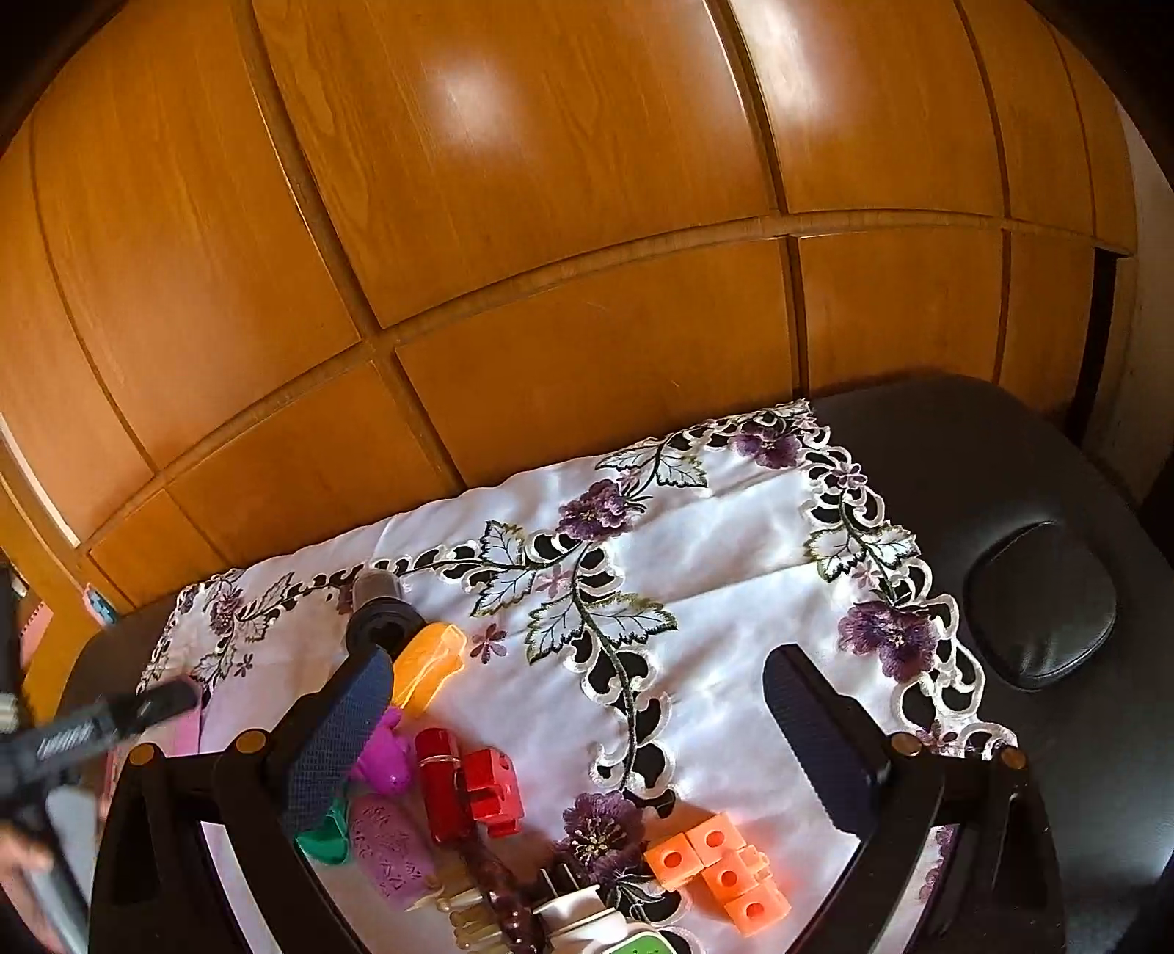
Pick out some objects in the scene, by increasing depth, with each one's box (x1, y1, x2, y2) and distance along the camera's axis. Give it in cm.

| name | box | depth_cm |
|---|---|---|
| orange plastic toy | [644, 812, 791, 936] | 13.1 |
| orange toy block | [701, 845, 766, 905] | 13.2 |
| orange toy block | [644, 834, 704, 891] | 14.4 |
| orange toy block | [685, 812, 747, 867] | 14.8 |
| purple textured object | [350, 794, 434, 911] | 17.0 |
| green plastic object | [295, 797, 350, 866] | 17.8 |
| red plastic toy | [462, 747, 524, 838] | 18.5 |
| magenta plastic toy | [349, 707, 414, 797] | 20.7 |
| white floral tablecloth | [143, 401, 1014, 954] | 27.5 |

